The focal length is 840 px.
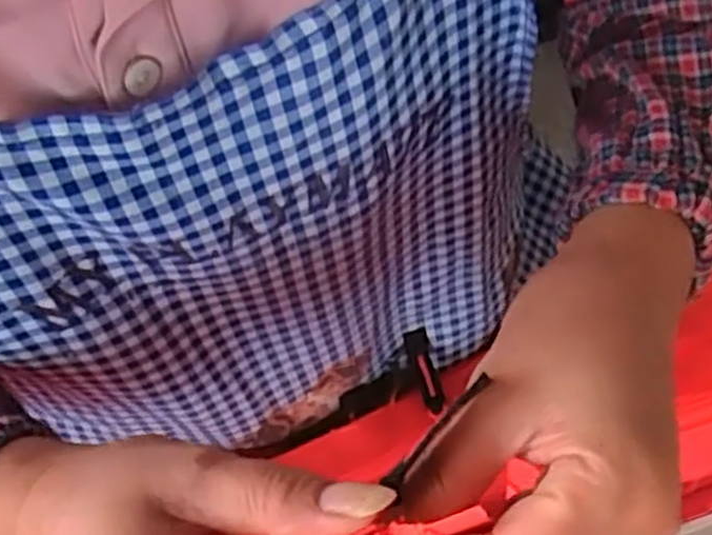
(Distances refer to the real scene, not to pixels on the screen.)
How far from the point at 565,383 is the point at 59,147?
0.163 metres

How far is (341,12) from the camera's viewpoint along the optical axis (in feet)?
0.833

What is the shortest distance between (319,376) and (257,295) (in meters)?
0.089

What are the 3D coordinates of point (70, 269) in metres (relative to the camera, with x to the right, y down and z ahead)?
(-0.100, 0.001, 0.296)

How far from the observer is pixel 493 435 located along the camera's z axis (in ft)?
0.788

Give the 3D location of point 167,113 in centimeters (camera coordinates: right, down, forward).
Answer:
(-5.6, -4.6, 25.1)

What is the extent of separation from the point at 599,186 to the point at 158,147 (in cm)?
14.9

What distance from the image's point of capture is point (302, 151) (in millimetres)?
287

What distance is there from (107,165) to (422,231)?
6.32 inches

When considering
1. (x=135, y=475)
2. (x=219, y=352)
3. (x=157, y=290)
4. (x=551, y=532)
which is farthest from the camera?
(x=219, y=352)

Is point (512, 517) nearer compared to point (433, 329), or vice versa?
point (512, 517)

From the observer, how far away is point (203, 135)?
0.269 m

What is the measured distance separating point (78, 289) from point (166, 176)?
0.059 m

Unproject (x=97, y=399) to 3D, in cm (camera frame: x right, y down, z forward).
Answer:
(-11.2, 5.7, 36.6)

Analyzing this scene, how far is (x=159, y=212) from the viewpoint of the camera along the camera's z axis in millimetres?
279

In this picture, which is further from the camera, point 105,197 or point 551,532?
point 105,197

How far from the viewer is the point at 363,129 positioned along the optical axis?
0.289m

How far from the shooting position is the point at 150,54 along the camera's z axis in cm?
25.0

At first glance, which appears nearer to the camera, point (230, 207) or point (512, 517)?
point (512, 517)

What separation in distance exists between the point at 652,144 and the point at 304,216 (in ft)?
0.423

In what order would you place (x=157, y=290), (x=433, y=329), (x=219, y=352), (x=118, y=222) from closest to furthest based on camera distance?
(x=118, y=222)
(x=157, y=290)
(x=219, y=352)
(x=433, y=329)

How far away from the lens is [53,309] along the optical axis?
0.981ft

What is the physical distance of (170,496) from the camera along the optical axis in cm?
24.0
